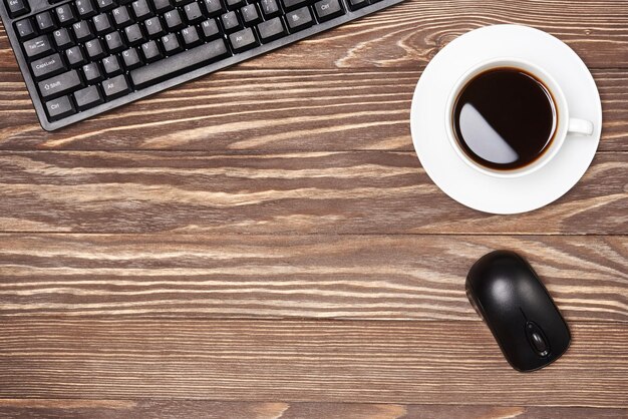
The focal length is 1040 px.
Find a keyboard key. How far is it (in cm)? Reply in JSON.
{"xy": [179, 63], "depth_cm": 91.0}
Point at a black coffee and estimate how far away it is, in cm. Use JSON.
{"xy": [505, 118], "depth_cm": 90.0}
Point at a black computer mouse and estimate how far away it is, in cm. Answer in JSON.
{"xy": [518, 310], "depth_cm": 90.3}
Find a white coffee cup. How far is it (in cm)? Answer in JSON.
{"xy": [560, 119], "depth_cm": 88.0}
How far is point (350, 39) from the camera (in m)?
0.934
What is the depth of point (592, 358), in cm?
94.4
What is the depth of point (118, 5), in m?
0.895
